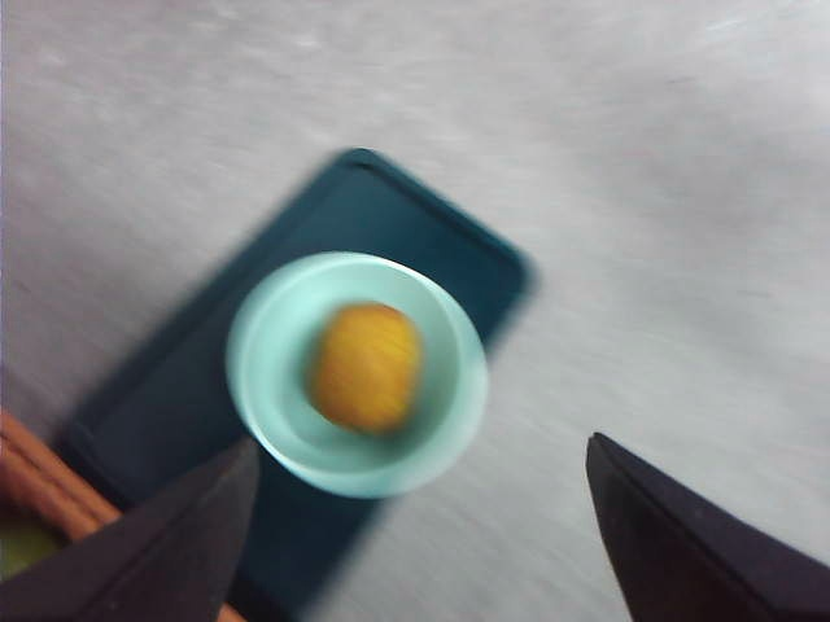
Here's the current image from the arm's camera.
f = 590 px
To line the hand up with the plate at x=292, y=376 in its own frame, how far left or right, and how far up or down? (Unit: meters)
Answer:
In the gripper's own frame, pointing the fingers straight at the plate at x=292, y=376 calls for a shift of 0.076 m left and 0.079 m down.
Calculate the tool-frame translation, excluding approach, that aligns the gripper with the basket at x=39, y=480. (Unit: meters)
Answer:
To center the basket at x=39, y=480 on the tool axis, the gripper moves 0.163 m left and 0.083 m down.
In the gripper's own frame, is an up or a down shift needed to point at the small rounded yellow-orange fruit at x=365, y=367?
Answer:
For pointing at the small rounded yellow-orange fruit at x=365, y=367, the required vertical shift in the gripper's own frame is down.
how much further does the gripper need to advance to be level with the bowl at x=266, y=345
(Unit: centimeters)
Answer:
The bowl at x=266, y=345 is 18.1 cm ahead.
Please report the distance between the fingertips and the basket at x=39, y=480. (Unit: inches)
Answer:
Estimated at 8.3 in.
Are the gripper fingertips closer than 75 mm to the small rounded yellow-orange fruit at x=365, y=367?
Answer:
No
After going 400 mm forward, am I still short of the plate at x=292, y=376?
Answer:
No
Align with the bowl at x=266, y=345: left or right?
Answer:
I'm going with left.
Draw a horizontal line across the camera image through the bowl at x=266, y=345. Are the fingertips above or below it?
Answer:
The fingertips appear below the bowl at x=266, y=345 in the camera image.
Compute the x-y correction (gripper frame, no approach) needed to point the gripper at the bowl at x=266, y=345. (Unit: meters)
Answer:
To center the bowl at x=266, y=345 on the tool axis, the gripper moves 0.085 m left and 0.055 m down.
